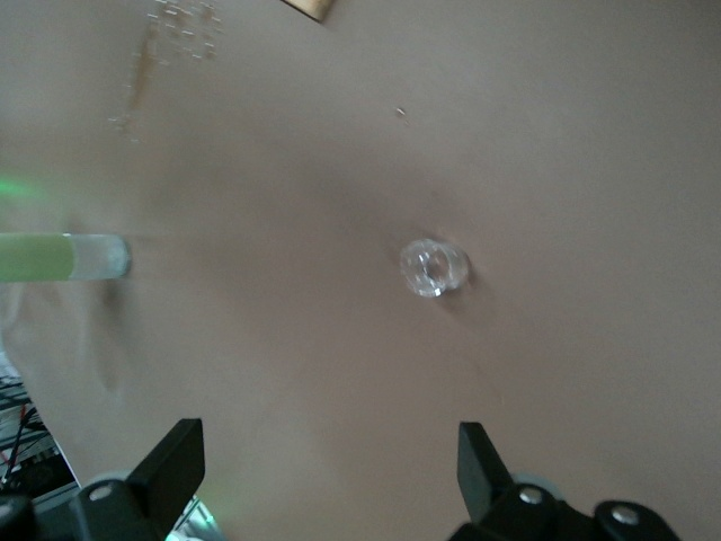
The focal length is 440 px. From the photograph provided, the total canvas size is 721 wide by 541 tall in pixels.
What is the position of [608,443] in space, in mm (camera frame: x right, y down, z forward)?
(211, 147, 371)

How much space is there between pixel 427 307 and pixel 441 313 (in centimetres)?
1.6

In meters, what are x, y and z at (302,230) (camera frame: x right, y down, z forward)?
(-0.073, -0.050, 0.524)

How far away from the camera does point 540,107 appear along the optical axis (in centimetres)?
38.6

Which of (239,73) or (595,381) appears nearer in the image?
(595,381)

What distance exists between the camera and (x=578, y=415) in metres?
0.382

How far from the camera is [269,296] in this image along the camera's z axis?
21.84 inches

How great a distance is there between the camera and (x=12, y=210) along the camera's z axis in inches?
35.19

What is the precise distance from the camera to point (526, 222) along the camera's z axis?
396mm

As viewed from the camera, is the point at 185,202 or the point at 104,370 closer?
the point at 185,202

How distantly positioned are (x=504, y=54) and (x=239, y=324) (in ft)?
1.446

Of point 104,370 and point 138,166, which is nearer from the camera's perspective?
point 138,166

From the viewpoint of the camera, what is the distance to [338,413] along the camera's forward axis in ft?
1.671

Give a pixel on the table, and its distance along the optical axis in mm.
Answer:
(328, 468), 521 mm

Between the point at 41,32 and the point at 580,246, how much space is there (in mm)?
993

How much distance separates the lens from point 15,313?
905mm

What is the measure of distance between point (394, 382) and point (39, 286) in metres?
0.775

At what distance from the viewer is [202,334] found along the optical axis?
622 millimetres

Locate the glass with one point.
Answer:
(434, 267)
